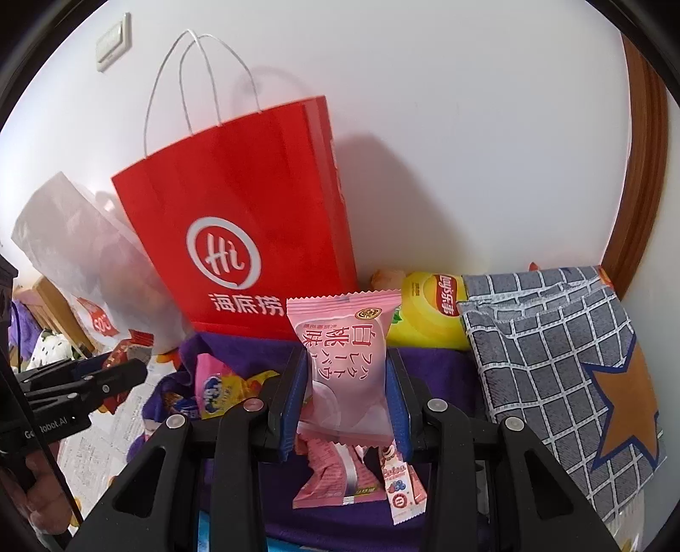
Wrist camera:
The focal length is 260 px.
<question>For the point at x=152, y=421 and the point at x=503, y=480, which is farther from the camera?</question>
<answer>The farther one is the point at x=152, y=421.</answer>
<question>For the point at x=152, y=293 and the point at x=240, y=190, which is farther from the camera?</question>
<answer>The farther one is the point at x=152, y=293.</answer>
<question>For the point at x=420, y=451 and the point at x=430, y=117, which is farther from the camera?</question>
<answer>The farther one is the point at x=430, y=117.</answer>
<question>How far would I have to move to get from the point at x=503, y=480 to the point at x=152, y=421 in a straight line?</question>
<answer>About 32.7 cm.</answer>
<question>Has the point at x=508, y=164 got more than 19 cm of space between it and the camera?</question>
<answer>Yes.</answer>
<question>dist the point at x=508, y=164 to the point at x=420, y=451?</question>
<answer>Around 33.0 cm, point to point.</answer>
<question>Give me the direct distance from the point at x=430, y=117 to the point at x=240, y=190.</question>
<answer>Straight line: 21.6 cm.</answer>
